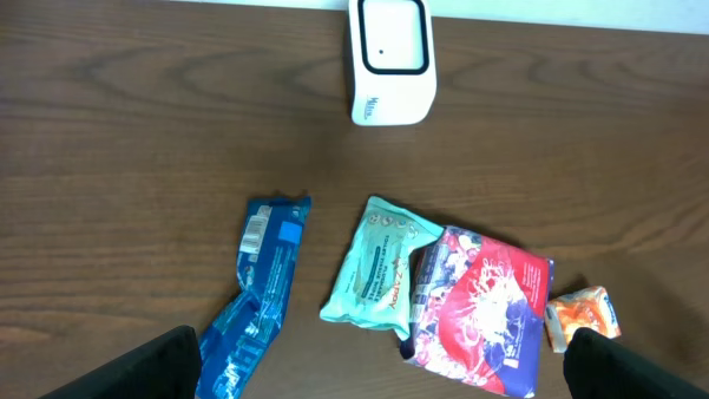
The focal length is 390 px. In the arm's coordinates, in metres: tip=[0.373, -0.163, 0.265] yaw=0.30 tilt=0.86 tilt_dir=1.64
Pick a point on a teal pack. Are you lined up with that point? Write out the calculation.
Teal pack: at (368, 302)
Where the gripper would land if it went straight down: (299, 357)
Offset right in the picture ≈ 0.053 m
Offset up in the picture ≈ 0.045 m
Picture right, in the arm's axes = (cos(yaw), sin(yaw)) = (cos(0.30), sin(0.30)) = (0.955, 0.296)
Picture up, in the arm's axes = (-sin(yaw), cos(yaw)) = (-0.296, 0.955)
Move = offset right × picture right + offset up × picture up = 0.053 × (0.955, 0.296) + 0.045 × (-0.296, 0.955) = (0.037, 0.059) m
Goal = tip + move = (0.373, -0.163) + (0.037, 0.059) = (0.410, -0.104) m
Length of the move = √(0.037² + 0.059²) = 0.070 m
Lined up (within 0.02 m)? 0.070 ≥ 0.02, so no
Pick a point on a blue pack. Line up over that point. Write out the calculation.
Blue pack: at (240, 335)
Where the gripper would land if it went straight down: (299, 357)
Offset right in the picture ≈ -0.050 m
Offset up in the picture ≈ 0.014 m
Picture right, in the arm's axes = (cos(yaw), sin(yaw)) = (cos(0.30), sin(0.30)) = (0.955, 0.296)
Picture up, in the arm's axes = (-sin(yaw), cos(yaw)) = (-0.296, 0.955)
Move = offset right × picture right + offset up × picture up = -0.050 × (0.955, 0.296) + 0.014 × (-0.296, 0.955) = (-0.052, -0.001) m
Goal = tip + move = (0.373, -0.163) + (-0.052, -0.001) = (0.321, -0.164) m
Length of the move = √((-0.052)² + (-0.001)²) = 0.052 m
Lined up before the move (within 0.02 m)? 0.052 ≥ 0.02, so no
